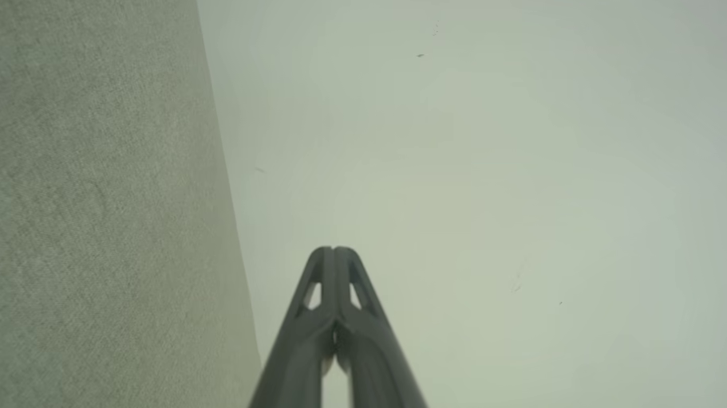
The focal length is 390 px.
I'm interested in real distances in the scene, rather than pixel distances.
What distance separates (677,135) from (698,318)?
37.3cm

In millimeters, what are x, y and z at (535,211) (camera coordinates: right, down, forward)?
(276, 14, 656)

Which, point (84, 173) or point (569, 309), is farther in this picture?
point (569, 309)

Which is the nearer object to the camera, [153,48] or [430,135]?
[153,48]

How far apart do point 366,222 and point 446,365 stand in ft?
1.12

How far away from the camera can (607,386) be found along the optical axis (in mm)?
810

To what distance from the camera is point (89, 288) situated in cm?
17.3

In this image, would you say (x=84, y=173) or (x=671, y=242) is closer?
(x=84, y=173)

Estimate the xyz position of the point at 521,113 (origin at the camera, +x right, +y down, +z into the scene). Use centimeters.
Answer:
(23.3, -13.3, 61.9)

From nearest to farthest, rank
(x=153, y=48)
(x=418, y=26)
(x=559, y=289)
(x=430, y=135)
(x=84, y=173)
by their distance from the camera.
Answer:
(x=84, y=173) < (x=153, y=48) < (x=418, y=26) < (x=430, y=135) < (x=559, y=289)

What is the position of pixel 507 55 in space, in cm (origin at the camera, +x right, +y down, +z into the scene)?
(19.8, -20.5, 58.3)

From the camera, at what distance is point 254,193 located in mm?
662

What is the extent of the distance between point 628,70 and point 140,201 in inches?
25.71

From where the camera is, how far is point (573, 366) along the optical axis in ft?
2.58

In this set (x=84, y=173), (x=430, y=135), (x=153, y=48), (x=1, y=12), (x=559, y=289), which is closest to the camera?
(x=1, y=12)

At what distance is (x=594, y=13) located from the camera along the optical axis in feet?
1.85

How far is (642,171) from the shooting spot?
2.123ft

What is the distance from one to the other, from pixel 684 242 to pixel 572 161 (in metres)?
0.25

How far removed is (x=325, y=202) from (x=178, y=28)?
0.41 metres

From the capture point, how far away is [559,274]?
703 millimetres

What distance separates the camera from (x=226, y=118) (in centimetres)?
59.3

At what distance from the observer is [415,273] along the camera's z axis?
2.270ft

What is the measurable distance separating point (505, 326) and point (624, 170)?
33.1 centimetres
